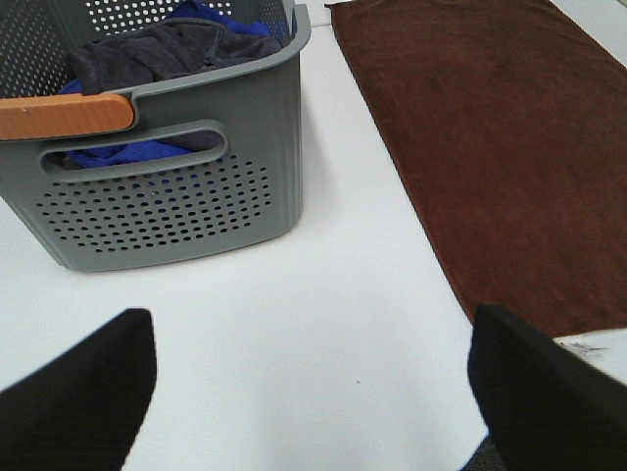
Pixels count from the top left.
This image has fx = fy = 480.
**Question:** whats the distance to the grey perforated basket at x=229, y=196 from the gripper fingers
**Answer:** 0.277 m

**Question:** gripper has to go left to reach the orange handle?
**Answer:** Yes

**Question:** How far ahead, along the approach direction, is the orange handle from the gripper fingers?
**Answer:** 0.186 m

